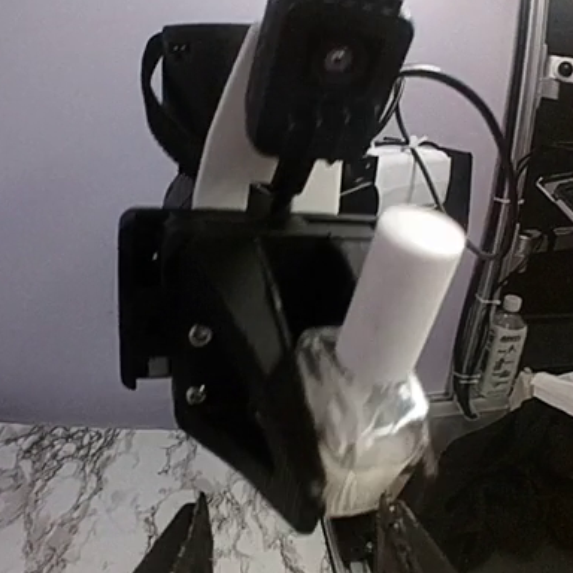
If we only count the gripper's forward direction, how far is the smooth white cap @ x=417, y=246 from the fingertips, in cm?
1.0 cm

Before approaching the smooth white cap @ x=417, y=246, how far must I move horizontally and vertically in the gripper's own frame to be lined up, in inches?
Right by 0.8 in, up by 2.2 in

